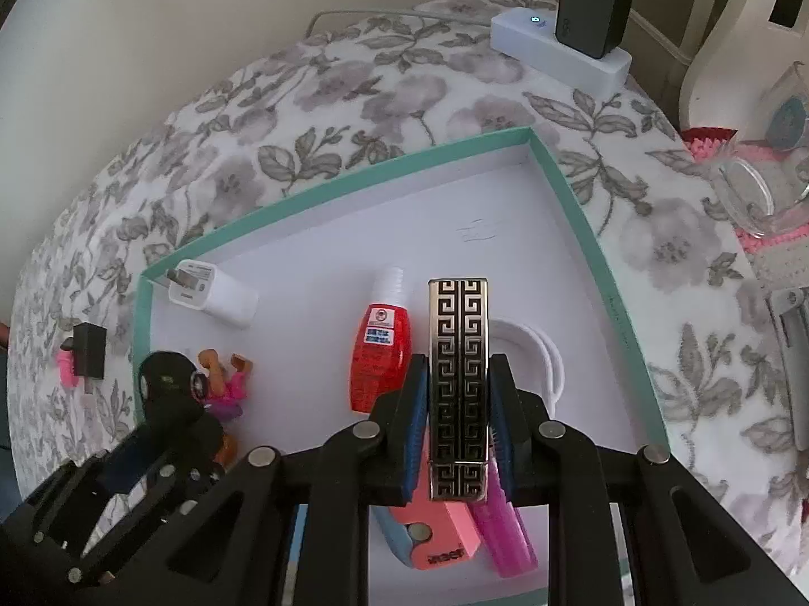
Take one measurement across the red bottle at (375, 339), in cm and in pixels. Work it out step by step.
Physical size ≈ 2.6 cm
Edges: (356, 335), (411, 347)
Apparent size = √((411 - 356)² + (347 - 335)²) = 56 px
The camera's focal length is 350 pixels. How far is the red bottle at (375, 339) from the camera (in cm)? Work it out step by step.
Distance = focal length · physical size / apparent size = 350 · 2.6 / 56 = 16.2 cm
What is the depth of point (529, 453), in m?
0.07
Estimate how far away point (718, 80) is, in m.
0.17
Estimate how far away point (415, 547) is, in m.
0.12
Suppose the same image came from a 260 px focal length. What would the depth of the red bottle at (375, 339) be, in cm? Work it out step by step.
Distance = focal length · physical size / apparent size = 260 · 2.6 / 56 = 12.1 cm
